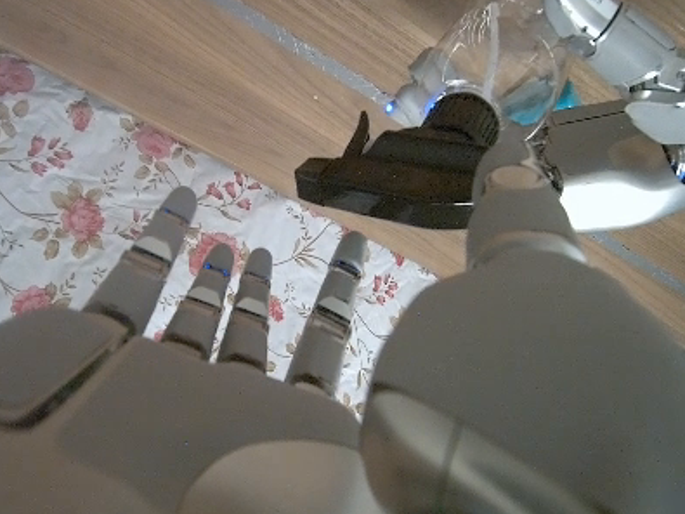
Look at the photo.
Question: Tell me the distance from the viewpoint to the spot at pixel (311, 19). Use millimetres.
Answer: roughly 385 millimetres

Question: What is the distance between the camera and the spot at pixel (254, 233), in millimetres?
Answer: roughly 619 millimetres

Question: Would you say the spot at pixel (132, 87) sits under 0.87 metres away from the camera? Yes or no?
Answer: yes

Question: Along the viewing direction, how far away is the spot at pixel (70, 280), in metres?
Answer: roughly 0.466 metres

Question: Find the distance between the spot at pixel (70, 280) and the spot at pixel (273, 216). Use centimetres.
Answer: roughly 31.8 centimetres

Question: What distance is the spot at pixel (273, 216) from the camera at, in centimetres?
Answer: roughly 64.4 centimetres

